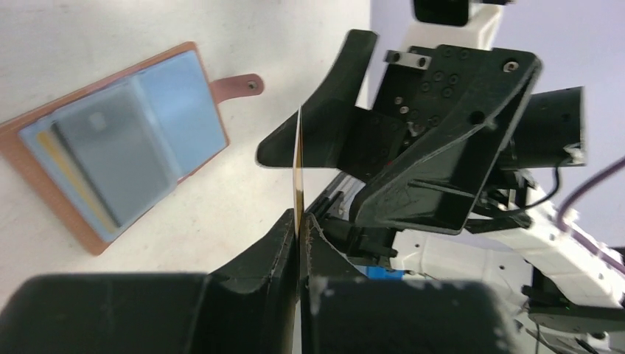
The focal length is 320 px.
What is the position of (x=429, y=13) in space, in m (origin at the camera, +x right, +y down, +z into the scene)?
(0.081, -0.114, 0.215)

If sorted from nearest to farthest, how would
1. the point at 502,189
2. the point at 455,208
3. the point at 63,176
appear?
the point at 455,208 < the point at 63,176 < the point at 502,189

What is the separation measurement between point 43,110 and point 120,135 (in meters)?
0.05

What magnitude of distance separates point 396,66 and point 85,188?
0.764 feet

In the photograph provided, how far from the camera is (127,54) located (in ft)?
0.75

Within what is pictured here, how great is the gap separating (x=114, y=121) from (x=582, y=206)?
88.5cm

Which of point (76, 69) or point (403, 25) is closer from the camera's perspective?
point (76, 69)

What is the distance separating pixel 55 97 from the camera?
0.637ft

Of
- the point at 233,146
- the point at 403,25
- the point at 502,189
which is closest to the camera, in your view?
the point at 502,189

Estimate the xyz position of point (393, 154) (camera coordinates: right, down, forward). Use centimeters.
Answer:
(5.6, -1.8, 21.5)

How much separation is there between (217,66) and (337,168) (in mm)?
161

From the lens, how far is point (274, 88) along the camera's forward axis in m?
0.40

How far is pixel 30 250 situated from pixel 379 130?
0.24m

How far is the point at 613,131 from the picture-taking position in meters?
0.57

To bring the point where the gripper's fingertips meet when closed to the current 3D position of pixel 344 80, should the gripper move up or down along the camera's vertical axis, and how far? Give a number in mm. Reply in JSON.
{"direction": "up", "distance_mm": 85}

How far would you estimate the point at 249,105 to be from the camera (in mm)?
359

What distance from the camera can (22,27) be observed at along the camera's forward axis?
17.4 cm

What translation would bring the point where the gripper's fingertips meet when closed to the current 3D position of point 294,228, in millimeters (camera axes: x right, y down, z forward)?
(-1, 1, -31)

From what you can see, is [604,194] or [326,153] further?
[604,194]

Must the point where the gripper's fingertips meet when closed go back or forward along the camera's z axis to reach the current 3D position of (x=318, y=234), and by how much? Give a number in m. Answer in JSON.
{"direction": "back", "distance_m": 0.039}

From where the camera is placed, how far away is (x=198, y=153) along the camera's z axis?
0.30 meters

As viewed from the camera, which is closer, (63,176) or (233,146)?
(63,176)

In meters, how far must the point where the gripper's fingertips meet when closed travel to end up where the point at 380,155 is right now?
0.10

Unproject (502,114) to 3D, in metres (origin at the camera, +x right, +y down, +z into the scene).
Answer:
(0.101, -0.035, 0.168)

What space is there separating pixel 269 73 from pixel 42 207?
262 mm

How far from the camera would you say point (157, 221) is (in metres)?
0.28

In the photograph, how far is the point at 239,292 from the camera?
0.04 metres
